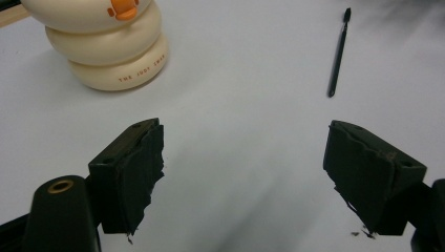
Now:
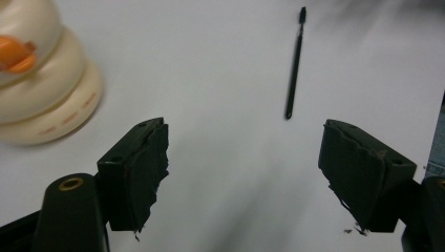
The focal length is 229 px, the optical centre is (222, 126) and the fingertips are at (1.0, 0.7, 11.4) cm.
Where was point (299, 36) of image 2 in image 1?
[343, 32]
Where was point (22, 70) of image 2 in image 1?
[126, 19]
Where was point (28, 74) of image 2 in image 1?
[127, 24]
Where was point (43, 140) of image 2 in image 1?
[116, 88]
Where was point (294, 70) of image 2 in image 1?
[338, 58]
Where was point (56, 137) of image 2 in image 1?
[130, 86]
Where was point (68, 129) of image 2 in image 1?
[141, 81]
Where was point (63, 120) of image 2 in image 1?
[139, 71]
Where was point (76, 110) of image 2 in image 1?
[149, 65]
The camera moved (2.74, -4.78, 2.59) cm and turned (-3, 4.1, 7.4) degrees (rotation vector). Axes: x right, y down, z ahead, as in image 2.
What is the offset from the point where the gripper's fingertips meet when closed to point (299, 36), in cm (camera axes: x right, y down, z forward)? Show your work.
In image 1: (343, 32)
Lens distortion: small
Without the rotation = (343, 32) rotated by (3, -4.1, -7.4) degrees = (312, 7)
Parallax in y = 7 - 36 = -29 px
Pixels from centre = 7 - 126 = -119 px
Depth = (focal length × move down - pixels from centre × move ahead) / parallax = (229 × (-4.78) - (-119) × 2.59) / (-29) = (-1094.62 - (-308.21)) / (-29) = -786.41 / (-29) = 27.1 cm
Right of the camera ≈ 9.2 cm
Down from the camera ≈ -10.7 cm
From the fingertips = (right, down, depth) - fingertips = (9.2, -10.7, 27.1) - (1.0, 0.7, 11.4) = (8.2, -11.4, 15.7) cm
Would closing now pinch that exact spot? no
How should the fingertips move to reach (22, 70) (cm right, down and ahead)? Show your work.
In image 1: (126, 19)
Lens distortion: small
Without the rotation = (126, 19) rotated by (3, -4.1, -7.4) degrees = (89, 15)
Parallax in x = 89 - 22 = 67 px
Pixels from centre = 89 - 222 = -133 px
Depth = (focal length × move right - pixels from centre × move ahead) / parallax = (229 × 2.74 - (-133) × 2.59) / 67 = (627.46 - (-344.47)) / 67 = 971.93 / 67 = 14.5 cm
Right of the camera = (x - centre x) × depth / focal length = (22 - 222) × 14.5 / 229 = -12.7 cm
Down from the camera = (y - centre y) × depth / focal length = (70 - 126) × 14.5 / 229 = -3.5 cm
From the fingertips = (right, down, depth) - fingertips = (-12.7, -3.5, 14.5) - (1.0, 0.7, 11.4) = (-13.7, -4.2, 3.1) cm
Would closing now pinch that exact spot? no
